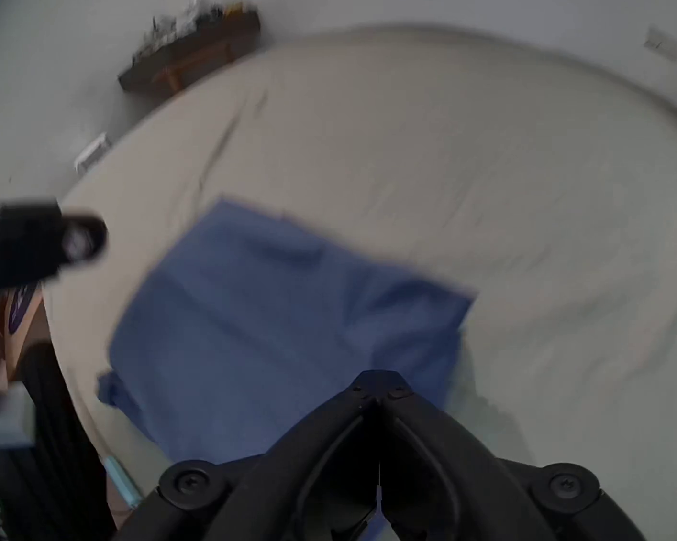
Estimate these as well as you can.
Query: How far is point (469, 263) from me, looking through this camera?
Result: ~19.2 cm
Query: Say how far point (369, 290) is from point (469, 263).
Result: ~8.5 cm
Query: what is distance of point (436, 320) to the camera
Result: ~15.9 cm
